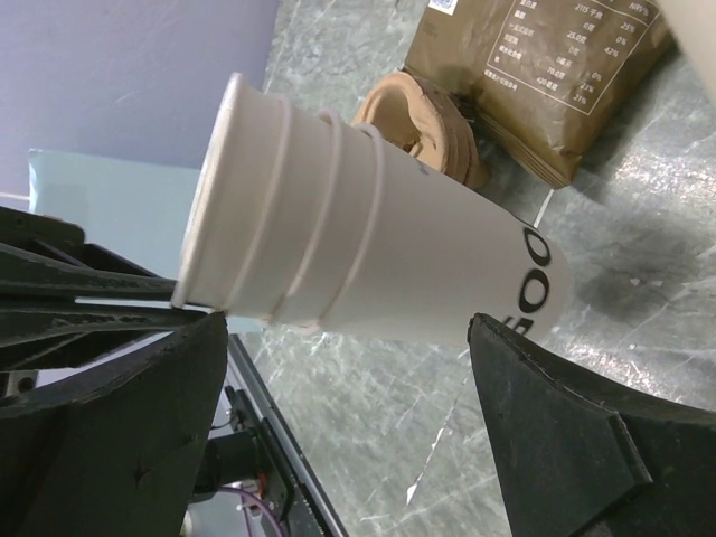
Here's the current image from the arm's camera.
Question: how far away is pixel <352, 356> from the camera in this shot
Answer: 44.6 cm

Question: Given pixel <616, 101> and pixel <472, 505>, return the one farther from the camera.
Answer: pixel <472, 505>

Question: Tell me: pixel <474, 369> or pixel <587, 489>, which is nearer the camera?
Answer: pixel <587, 489>

Question: How far are pixel <64, 46> and pixel <352, 356> from each other?
Answer: 51.3 cm

Question: Which object lies further away from the lens, pixel <64, 46> or pixel <318, 165>?
Answer: pixel <64, 46>

